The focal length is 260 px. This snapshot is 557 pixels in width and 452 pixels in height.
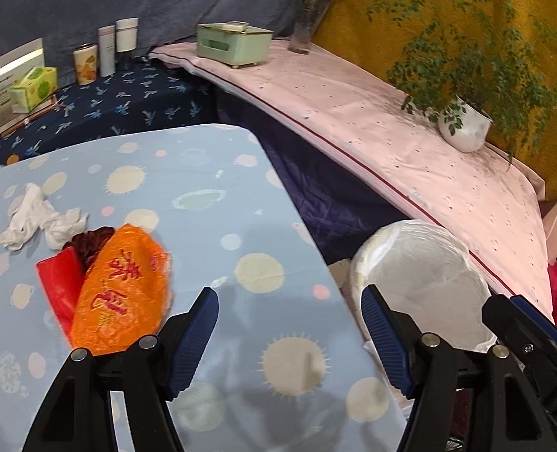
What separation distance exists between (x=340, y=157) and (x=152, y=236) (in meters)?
0.333

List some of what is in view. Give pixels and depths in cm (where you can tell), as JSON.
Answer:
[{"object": "white-lined trash bin", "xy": [422, 279], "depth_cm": 41.0}, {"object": "red wrapper", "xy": [56, 288]}, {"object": "dark red scrap", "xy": [91, 242], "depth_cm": 23.5}, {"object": "dark blue shelf", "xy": [119, 110], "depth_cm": 53.1}, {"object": "orange plastic bag", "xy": [123, 288], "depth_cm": 19.6}, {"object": "light blue table", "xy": [210, 199], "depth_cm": 34.0}]

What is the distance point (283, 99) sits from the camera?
502 millimetres

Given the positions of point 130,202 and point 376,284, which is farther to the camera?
point 376,284

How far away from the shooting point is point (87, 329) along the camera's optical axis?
0.161m

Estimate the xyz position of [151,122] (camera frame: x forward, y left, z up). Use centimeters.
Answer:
(64.3, 37.0, 29.6)

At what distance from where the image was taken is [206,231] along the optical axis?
0.306 meters

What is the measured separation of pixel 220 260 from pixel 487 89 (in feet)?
2.626

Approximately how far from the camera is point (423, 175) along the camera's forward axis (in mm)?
434

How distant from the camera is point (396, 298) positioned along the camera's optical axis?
457mm

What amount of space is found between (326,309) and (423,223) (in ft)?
0.686

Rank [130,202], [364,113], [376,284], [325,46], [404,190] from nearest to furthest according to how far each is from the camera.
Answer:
1. [130,202]
2. [404,190]
3. [376,284]
4. [364,113]
5. [325,46]

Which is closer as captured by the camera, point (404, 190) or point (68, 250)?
point (68, 250)

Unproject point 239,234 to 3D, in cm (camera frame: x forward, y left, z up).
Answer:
(31.2, 4.7, -1.0)

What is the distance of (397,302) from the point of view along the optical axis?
0.457m

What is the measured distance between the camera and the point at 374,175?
1.357 ft

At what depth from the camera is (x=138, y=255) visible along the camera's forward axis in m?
0.226

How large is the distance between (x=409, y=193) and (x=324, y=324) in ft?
0.867
